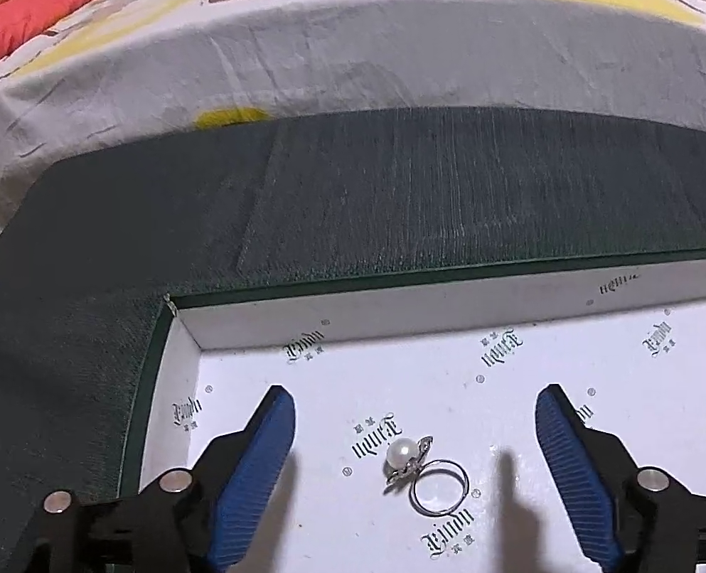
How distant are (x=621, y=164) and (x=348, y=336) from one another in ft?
0.754

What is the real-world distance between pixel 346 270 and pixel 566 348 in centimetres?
11.5

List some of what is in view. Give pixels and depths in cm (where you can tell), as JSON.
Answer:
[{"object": "tray", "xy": [487, 303], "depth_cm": 15.8}, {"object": "pearl ring", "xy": [425, 470]}]

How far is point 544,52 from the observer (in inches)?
11.40

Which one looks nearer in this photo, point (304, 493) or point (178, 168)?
point (304, 493)

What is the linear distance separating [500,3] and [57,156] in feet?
1.548

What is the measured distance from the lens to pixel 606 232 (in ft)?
0.712

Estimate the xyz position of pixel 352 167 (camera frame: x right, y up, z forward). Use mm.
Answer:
(-2, 77, 279)

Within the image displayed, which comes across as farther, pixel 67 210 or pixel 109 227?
pixel 67 210

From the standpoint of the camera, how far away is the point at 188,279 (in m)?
0.219

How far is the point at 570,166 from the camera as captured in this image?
25.7 centimetres

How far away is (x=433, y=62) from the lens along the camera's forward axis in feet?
1.023

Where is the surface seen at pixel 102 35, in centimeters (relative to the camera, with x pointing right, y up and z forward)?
(-32.8, 30.6, 41.7)

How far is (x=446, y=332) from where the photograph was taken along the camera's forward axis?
6.64 inches

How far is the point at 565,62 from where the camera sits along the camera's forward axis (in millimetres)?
289

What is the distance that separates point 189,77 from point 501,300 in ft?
1.125

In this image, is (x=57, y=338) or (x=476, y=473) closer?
(x=476, y=473)

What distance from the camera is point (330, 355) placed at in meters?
0.170
